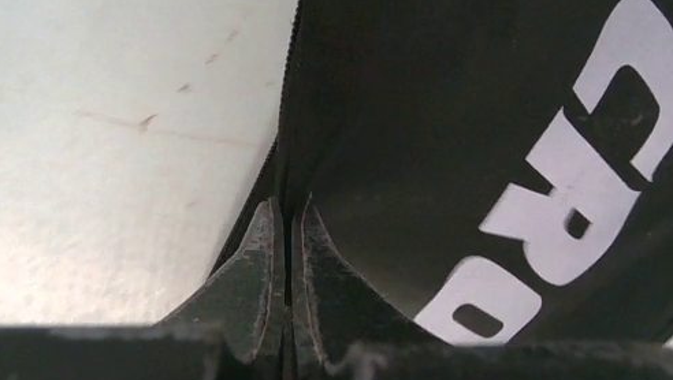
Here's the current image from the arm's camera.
Input: Tell me the distance between the camera and pixel column 151, row 172. (Unit: cm)
Output: 22.8 cm.
Input: Tell me the distance between the camera and the fabric at pixel column 530, row 26. (Unit: cm)
Output: 20.9 cm.
Input: Tell me the distance between the camera and pixel column 361, row 239. (Unit: cm)
Output: 23.6 cm.
